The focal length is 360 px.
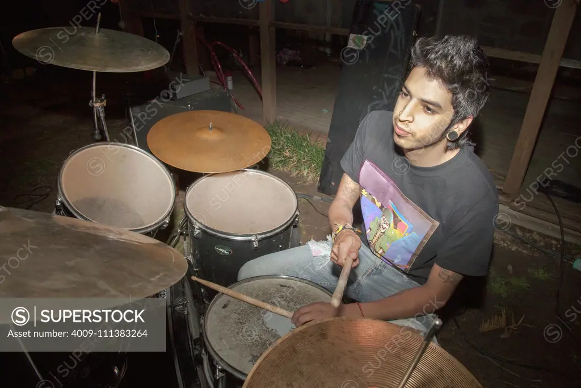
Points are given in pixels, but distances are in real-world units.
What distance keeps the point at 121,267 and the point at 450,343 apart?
7.60 feet

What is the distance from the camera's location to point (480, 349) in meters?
2.49

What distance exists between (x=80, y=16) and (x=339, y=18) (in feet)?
21.4

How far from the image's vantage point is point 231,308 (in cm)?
176

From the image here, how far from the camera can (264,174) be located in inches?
105

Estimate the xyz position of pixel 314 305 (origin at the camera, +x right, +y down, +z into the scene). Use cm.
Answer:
(10, 45, 144)

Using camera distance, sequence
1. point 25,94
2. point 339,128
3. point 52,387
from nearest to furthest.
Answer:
1. point 52,387
2. point 339,128
3. point 25,94

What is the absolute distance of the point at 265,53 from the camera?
14.3 ft

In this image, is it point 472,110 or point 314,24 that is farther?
point 314,24

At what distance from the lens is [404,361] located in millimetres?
1019

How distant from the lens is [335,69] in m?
8.07

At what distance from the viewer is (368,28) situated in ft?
10.9

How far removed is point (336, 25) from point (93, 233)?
3.44 m

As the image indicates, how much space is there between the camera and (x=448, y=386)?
3.23ft

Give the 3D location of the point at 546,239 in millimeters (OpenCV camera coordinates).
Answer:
(2430, 431, 3375)

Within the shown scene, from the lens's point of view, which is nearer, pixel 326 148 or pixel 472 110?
pixel 472 110

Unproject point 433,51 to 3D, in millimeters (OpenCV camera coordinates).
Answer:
(595, -591, 1478)

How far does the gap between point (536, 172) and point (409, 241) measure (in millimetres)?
3434

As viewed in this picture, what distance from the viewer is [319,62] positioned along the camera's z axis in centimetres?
854

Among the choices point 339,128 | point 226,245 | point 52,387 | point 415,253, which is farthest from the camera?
point 339,128

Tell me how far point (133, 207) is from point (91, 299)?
160cm

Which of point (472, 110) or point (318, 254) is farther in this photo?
point (318, 254)

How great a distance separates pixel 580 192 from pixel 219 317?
4056 millimetres
